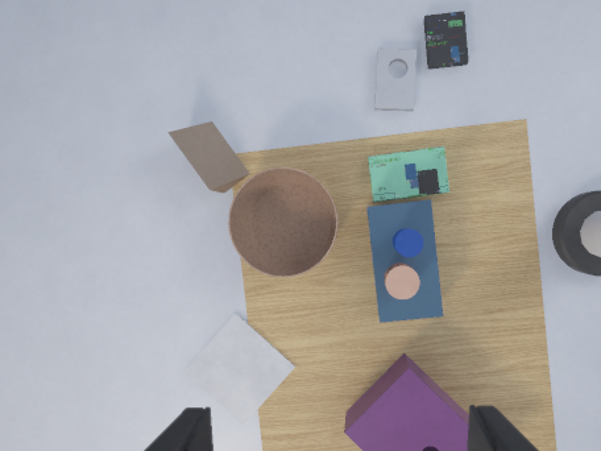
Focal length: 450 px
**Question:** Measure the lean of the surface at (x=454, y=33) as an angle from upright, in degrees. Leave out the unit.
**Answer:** 90

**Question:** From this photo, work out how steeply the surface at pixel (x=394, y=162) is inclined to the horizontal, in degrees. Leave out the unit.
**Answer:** 0

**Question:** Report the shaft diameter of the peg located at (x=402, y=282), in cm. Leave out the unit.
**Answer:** 3

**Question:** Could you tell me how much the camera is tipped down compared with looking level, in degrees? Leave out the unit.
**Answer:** 82

